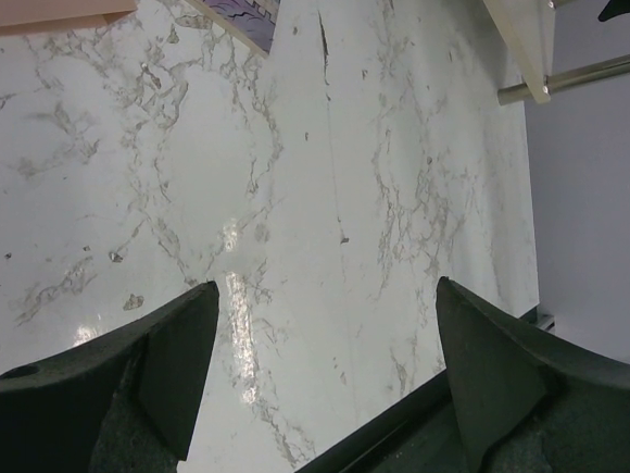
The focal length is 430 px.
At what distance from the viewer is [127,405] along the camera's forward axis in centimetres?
8.5

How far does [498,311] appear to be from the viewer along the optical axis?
10.9cm

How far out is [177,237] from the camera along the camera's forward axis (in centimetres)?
24.1

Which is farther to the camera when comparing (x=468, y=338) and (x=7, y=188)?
(x=7, y=188)

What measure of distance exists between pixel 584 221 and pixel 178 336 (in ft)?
2.593

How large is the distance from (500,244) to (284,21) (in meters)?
0.439

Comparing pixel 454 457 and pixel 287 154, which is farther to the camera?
pixel 454 457

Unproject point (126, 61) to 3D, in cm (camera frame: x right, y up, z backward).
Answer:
(-9.9, 9.2, -22.5)

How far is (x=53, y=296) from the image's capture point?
0.643ft

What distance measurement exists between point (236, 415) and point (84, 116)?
18.8cm

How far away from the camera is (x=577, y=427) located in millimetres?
62

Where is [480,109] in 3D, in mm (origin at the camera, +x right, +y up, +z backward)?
(224, 172, -565)

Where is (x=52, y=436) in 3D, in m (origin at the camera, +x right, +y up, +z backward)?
(-0.038, -0.029, -0.063)

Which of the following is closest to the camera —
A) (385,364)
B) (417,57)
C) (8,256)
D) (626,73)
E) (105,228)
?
(8,256)

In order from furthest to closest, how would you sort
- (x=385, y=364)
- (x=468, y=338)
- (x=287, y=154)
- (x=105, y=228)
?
1. (x=385, y=364)
2. (x=287, y=154)
3. (x=105, y=228)
4. (x=468, y=338)

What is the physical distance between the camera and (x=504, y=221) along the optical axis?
2.007 feet

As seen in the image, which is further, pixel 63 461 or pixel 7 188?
pixel 7 188

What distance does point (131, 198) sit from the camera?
224 mm

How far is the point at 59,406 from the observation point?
6.4 cm

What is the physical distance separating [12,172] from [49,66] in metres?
0.053

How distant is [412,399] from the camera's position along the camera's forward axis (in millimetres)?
413

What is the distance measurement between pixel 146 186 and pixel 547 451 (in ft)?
0.705

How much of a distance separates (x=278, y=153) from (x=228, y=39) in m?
0.079
